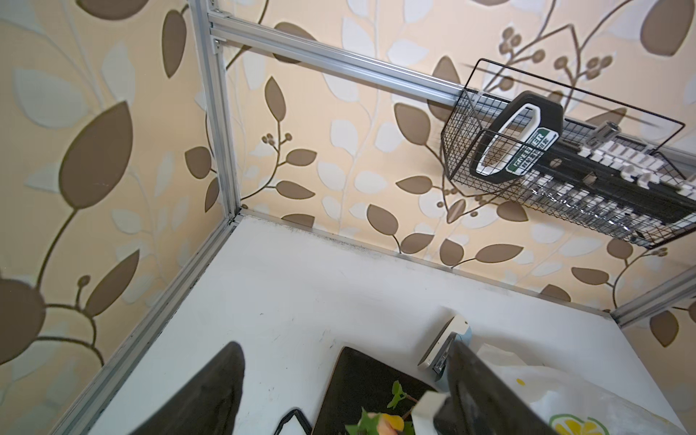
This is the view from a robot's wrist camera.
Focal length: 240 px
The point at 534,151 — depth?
The estimated depth of the point at 534,151 from the camera is 35.3 centimetres.
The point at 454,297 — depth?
The estimated depth of the point at 454,297 from the camera is 64.0 centimetres.
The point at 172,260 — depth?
The estimated depth of the point at 172,260 from the camera is 54.6 centimetres.
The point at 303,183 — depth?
The estimated depth of the point at 303,183 from the camera is 64.4 centimetres.
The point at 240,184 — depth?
The estimated depth of the point at 240,184 from the camera is 68.4 centimetres.
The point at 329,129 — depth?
The estimated depth of the point at 329,129 from the camera is 54.4 centimetres.
